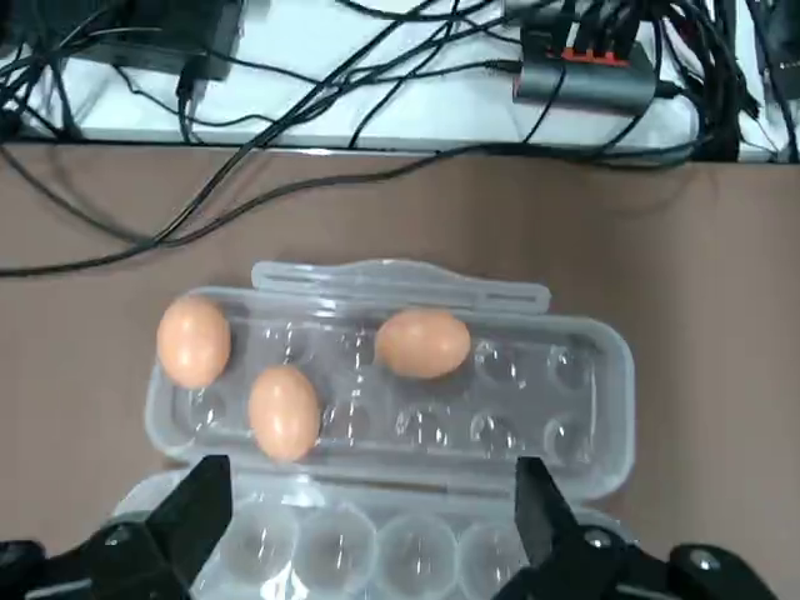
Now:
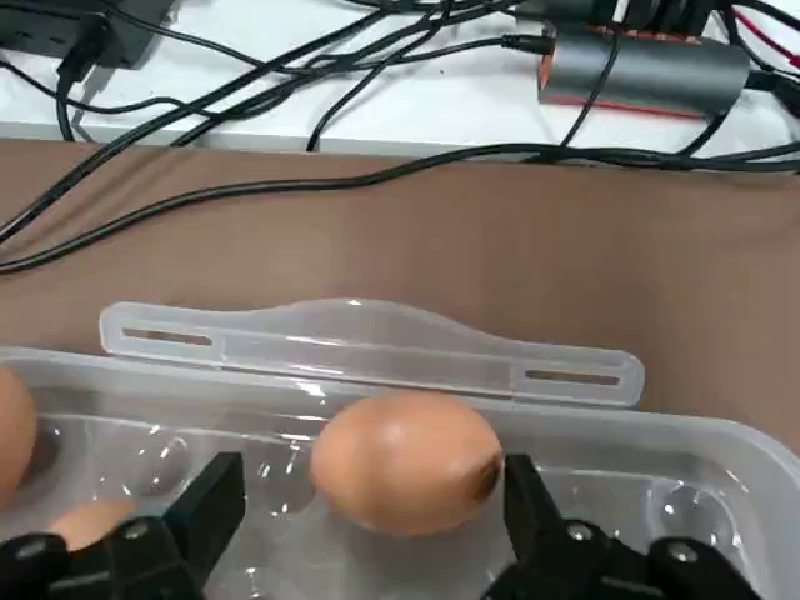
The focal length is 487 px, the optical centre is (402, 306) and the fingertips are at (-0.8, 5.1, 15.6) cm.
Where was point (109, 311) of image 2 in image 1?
[256, 266]
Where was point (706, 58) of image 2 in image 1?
[628, 77]
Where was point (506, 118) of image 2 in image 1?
[489, 116]
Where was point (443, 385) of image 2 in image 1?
[440, 302]
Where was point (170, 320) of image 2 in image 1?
[289, 270]
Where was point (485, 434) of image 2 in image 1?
[458, 331]
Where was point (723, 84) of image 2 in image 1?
[638, 97]
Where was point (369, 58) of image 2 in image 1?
[392, 71]
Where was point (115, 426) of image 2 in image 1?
[265, 326]
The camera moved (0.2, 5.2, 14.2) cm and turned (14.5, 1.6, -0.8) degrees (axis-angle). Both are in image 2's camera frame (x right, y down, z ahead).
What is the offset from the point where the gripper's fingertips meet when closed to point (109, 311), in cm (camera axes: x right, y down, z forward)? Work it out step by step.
In image 1: (256, 266)
Lens distortion: small
Without the rotation = (256, 266) rotated by (-14.5, -1.6, 0.8) degrees = (239, 388)
Shift in x = 239 − 109 = 130 px
Pixels from centre = 239 − 402 = -163 px
Depth = (focal length × move right − pixels from centre × move ahead) / shift = (487 × 0.2 − (-163) × 14.2) / 130 = (97.4 − (-2314.6)) / 130 = 2412 / 130 = 18.6 cm
Right of the camera = (x − centre x) × depth / focal length = (109 − 402) × 18.6 / 487 = -11.2 cm
Down from the camera = (y − centre y) × depth / focal length = (311 − 306) × 18.6 / 487 = 0.2 cm
From the fingertips = (right, down, depth) − fingertips = (-11.2, 0.2, 18.6) − (-0.8, 5.1, 15.6) = (-10.4, -4.9, 3.0) cm
Is that point where the fingertips would close? no
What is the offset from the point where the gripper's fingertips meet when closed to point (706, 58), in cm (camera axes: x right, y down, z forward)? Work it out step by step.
In image 1: (628, 77)
Lens distortion: small
Without the rotation = (628, 77) rotated by (-14.5, -1.6, 0.8) degrees = (597, 219)
Shift in y = 219 − 58 = 161 px
Pixels from centre = 219 − 306 = -87 px
Depth = (focal length × move down − pixels from centre × move ahead) / shift = (487 × 5.2 − (-87) × 14.2) / 161 = (2532.4 − (-1235.4)) / 161 = 3767.8 / 161 = 23.4 cm
Right of the camera ≈ 14.8 cm
Down from the camera ≈ -12.1 cm
From the fingertips = (right, down, depth) − fingertips = (14.8, -12.1, 23.4) − (-0.8, 5.1, 15.6) = (15.6, -17.2, 7.8) cm
Is that point where the fingertips would close? no
